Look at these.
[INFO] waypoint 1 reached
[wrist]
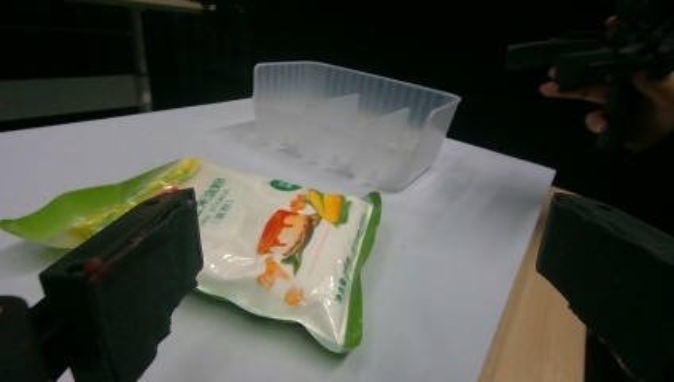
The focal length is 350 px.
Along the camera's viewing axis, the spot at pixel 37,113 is 144.3 cm out.
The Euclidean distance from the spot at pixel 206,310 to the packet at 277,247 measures 5.5 cm.
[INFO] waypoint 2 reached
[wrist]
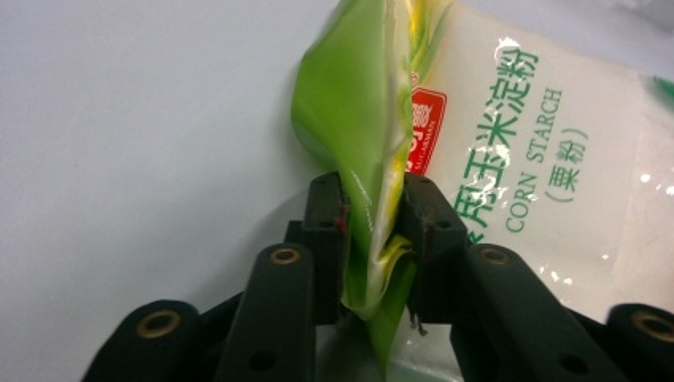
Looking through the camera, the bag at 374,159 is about 8.7 cm away.
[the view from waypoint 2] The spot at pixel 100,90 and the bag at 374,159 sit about 11.1 cm from each other.
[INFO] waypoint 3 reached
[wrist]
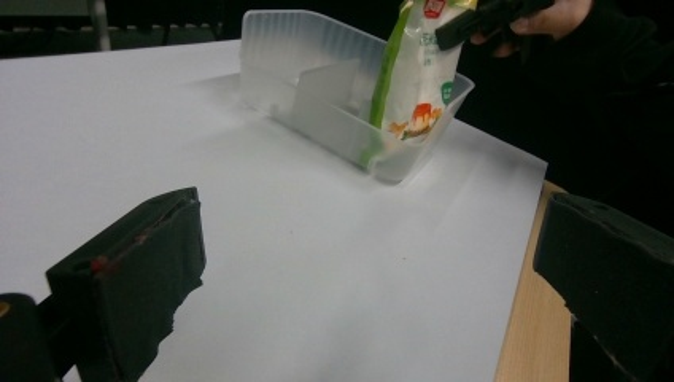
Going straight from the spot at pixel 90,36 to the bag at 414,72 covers 214.1 cm.
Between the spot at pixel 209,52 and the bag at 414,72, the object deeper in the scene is the spot at pixel 209,52.
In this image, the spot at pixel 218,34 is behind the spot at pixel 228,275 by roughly 200.9 cm.
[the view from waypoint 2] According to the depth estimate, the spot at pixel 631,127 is 10.2 cm from the camera.
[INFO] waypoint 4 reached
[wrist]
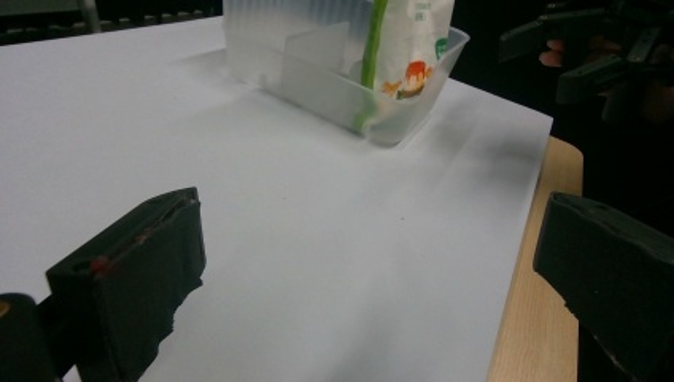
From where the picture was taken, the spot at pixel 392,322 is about 19.3 cm away.
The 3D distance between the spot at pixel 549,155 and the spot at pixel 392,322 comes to 35.2 cm.
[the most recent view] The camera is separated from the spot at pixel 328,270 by 21.2 cm.
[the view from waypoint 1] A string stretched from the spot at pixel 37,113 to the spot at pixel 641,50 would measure 191.9 cm.
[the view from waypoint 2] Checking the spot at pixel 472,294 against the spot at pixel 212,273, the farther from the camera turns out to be the spot at pixel 212,273.
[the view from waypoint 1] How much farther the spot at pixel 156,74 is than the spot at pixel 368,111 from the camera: 161.7 cm.
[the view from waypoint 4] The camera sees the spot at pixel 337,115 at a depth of 33.7 cm.
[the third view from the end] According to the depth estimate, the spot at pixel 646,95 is 10.6 cm from the camera.
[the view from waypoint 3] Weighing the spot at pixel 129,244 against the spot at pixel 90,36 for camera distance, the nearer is the spot at pixel 129,244.
